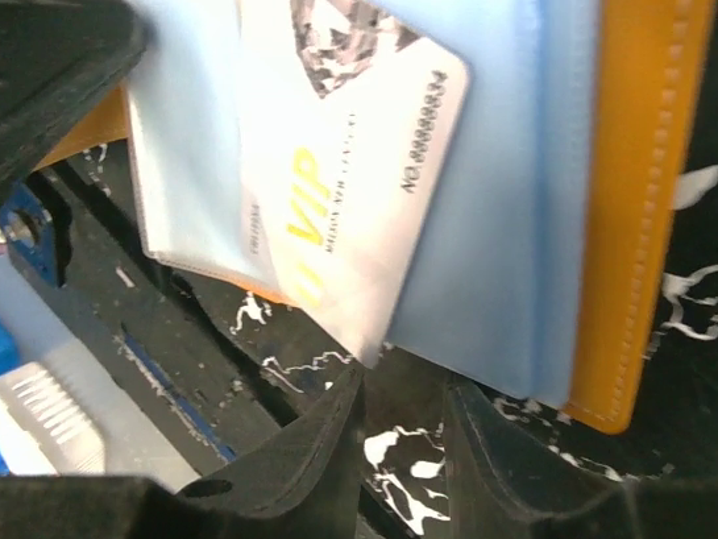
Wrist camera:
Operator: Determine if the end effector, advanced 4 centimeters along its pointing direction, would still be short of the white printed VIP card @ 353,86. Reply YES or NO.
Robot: NO.
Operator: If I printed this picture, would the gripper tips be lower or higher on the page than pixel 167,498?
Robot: Higher.
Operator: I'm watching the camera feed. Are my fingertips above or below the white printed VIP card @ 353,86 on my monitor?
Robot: Below.
